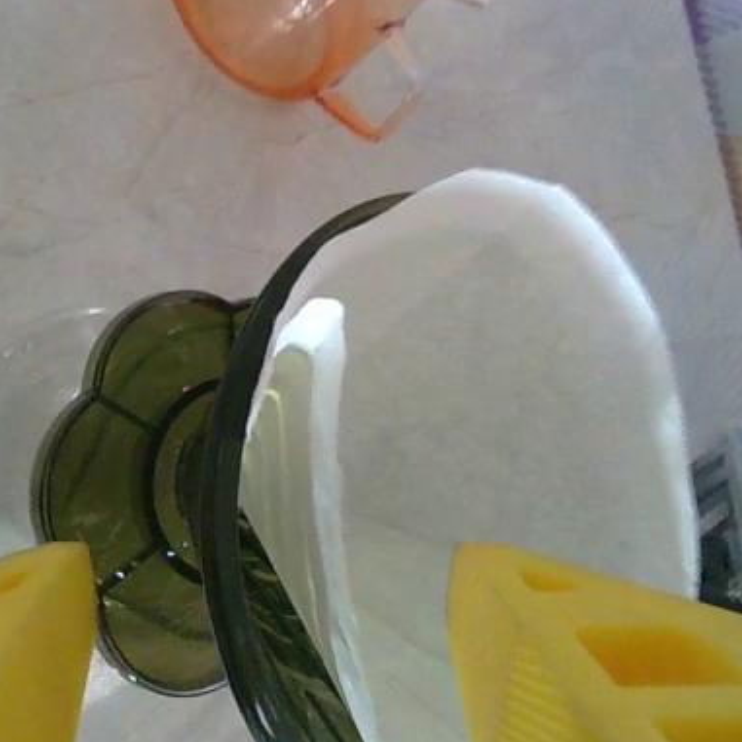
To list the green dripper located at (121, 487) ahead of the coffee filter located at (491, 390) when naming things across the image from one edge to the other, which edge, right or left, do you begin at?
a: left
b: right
a
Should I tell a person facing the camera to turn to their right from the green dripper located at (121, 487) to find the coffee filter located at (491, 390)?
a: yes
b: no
b
